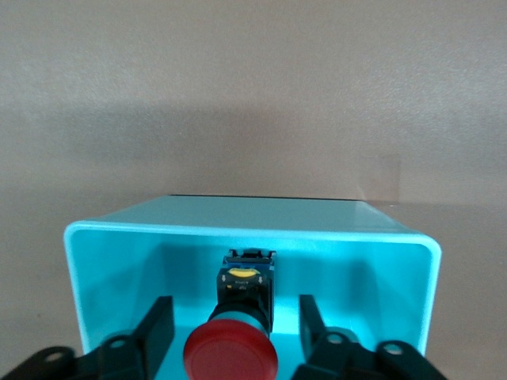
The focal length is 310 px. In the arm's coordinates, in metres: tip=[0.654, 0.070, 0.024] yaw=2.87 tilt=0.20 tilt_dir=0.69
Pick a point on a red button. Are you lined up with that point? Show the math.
Red button: pixel (231, 359)
Where the gripper would land: (246, 276)
Gap right in the picture ≈ 0.007 m (as if seen from straight overhead; perspective puts the point's pixel left of the landing spot)
Gap up in the picture ≈ 0.012 m (as if seen from straight overhead; perspective puts the point's pixel below the landing spot)
Picture right, in the arm's axes = (cos(yaw), sin(yaw)) = (cos(2.87), sin(2.87)) = (-0.963, 0.268)
Picture up, in the arm's axes = (-sin(yaw), cos(yaw)) = (-0.268, -0.963)
Move = gap right × picture right + gap up × picture up = 0.007 × (-0.963, 0.268) + 0.012 × (-0.268, -0.963) = (-0.010, -0.010) m
Goal = tip + move = (0.654, 0.070) + (-0.010, -0.010) = (0.644, 0.060) m
Length of the move = √((-0.010)² + (-0.010)²) = 0.014 m
Lined up (within 0.02 m)? 0.014 < 0.02, so yes
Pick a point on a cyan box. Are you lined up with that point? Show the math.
Cyan box: pixel (238, 230)
Where the gripper would land: (246, 276)
Gap right in the picture ≈ 0.009 m (as if seen from straight overhead; perspective puts the point's pixel left of the landing spot)
Gap up in the picture ≈ 0.058 m
Picture right, in the arm's axes = (cos(yaw), sin(yaw)) = (cos(2.87), sin(2.87)) = (-0.963, 0.268)
Picture up, in the arm's axes = (-sin(yaw), cos(yaw)) = (-0.268, -0.963)
Move = gap right × picture right + gap up × picture up = 0.009 × (-0.963, 0.268) + 0.058 × (-0.268, -0.963) = (-0.024, -0.053) m
Goal = tip + move = (0.654, 0.070) + (-0.024, -0.053) = (0.630, 0.017) m
Length of the move = √((-0.024)² + (-0.053)²) = 0.058 m
Lined up (within 0.02 m)? 0.058 ≥ 0.02, so no
